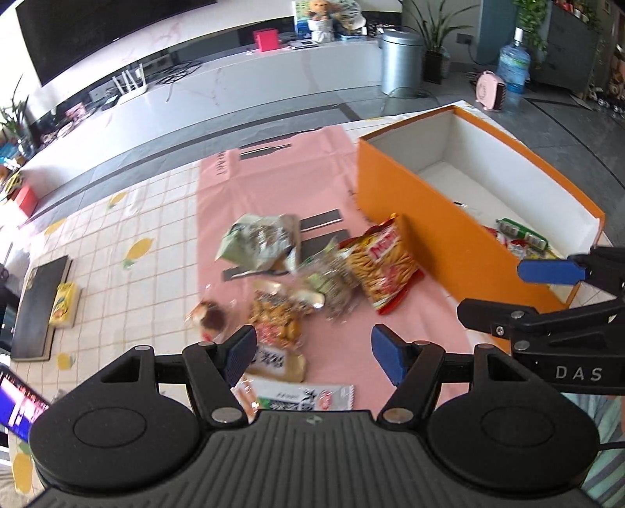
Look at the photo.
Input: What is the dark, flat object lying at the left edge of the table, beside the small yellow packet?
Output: It looks like a dark-covered notebook.
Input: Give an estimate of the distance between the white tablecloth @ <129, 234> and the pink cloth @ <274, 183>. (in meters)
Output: 0.267 m
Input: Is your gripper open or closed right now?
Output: Your gripper is open, with a gap between its two blue-tipped fingers.
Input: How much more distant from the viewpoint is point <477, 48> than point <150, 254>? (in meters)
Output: 1.236 m
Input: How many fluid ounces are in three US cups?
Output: Three US cups contain 24 US fluid ounces.
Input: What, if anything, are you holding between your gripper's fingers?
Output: Nothing
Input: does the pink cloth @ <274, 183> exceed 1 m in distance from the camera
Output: no
